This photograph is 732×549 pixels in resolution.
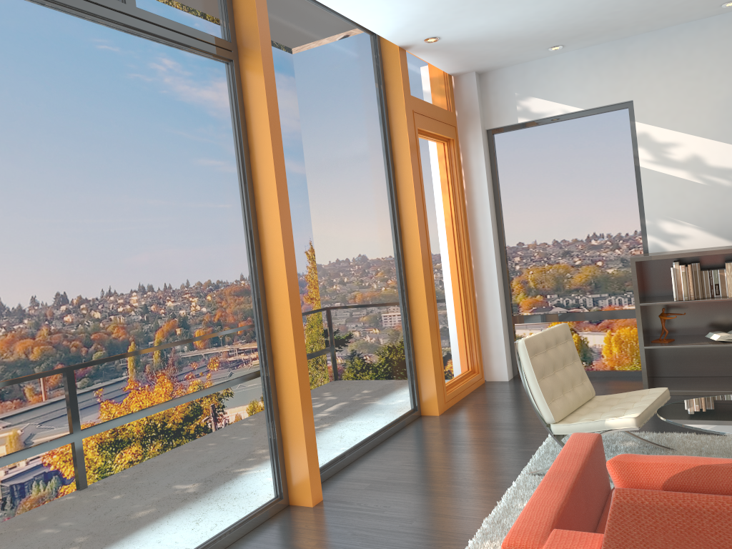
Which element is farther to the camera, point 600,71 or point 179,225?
point 600,71

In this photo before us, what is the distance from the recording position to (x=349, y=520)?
3.43 meters

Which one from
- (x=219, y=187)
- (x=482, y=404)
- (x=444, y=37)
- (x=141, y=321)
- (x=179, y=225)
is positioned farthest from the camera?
(x=482, y=404)

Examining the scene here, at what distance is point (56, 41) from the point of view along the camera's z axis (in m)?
2.69

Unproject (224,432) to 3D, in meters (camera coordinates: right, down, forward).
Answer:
(-0.75, 0.87, 3.37)

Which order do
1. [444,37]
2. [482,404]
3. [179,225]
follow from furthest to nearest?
[482,404]
[444,37]
[179,225]

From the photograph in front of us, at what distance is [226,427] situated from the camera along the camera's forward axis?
3.39m

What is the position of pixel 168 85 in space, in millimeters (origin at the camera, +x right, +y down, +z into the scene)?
(-1010, -938, 3240)

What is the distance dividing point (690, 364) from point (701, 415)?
2819mm

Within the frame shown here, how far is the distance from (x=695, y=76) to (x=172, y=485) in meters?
5.34

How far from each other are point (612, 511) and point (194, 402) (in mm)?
2255

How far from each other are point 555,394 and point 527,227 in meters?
2.99

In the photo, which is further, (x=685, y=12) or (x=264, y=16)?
(x=685, y=12)

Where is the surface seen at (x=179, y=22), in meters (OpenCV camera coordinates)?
(-0.99, -1.30, 3.35)

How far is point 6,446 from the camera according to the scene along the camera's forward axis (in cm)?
235

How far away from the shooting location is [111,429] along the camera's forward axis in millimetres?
2760

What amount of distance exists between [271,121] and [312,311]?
50.1 inches

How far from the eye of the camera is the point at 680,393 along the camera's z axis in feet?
17.0

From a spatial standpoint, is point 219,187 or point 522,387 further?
point 522,387

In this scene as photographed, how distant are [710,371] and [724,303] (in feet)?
2.00

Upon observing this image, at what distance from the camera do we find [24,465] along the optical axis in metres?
2.41

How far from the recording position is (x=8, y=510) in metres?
2.34

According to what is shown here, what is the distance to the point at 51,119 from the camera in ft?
8.65
